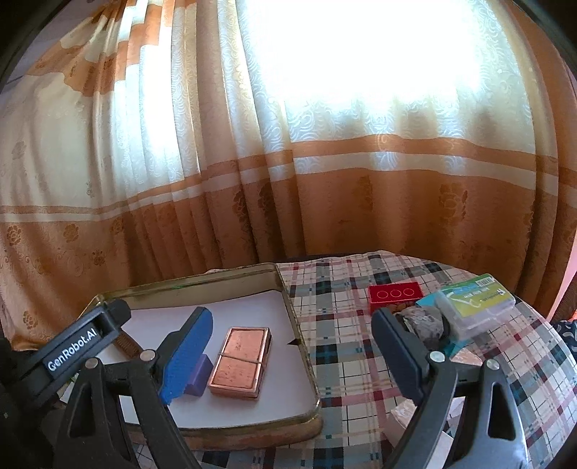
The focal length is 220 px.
Please report the distance between the lens and the point at (x=469, y=165).
Approximately 11.0 inches.
depth from camera for the point at (x=221, y=217)
Approximately 21.6 inches.
Please report the distance between the lens and the point at (x=160, y=204).
Approximately 28.6 inches.
